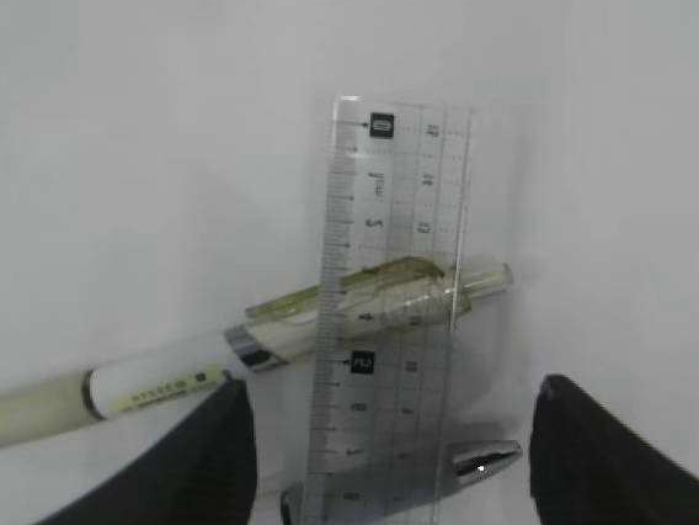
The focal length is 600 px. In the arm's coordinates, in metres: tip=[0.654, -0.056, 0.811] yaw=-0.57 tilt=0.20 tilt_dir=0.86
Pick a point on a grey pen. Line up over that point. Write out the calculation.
Grey pen: pixel (471, 463)
Spot straight below the gripper: (387, 366)
Gap right in the picture ≈ 0.020 m
Gap up in the picture ≈ -0.023 m
Picture right, in the arm's axes = (cos(yaw), sin(yaw)) = (cos(-0.57), sin(-0.57)) = (0.842, -0.540)
Picture up, in the arm's axes = (-sin(yaw), cos(yaw)) = (0.540, 0.842)
Move = gap right × picture right + gap up × picture up = 0.020 × (0.842, -0.540) + (-0.023) × (0.540, 0.842) = (0.004, -0.030) m
Target = tip + move = (0.654, -0.056) + (0.004, -0.030) = (0.658, -0.086) m
Distance to move = √(0.004² + (-0.030)²) = 0.030 m
Lined up before the move (within 0.02 m)? 0.030 ≥ 0.02, so no
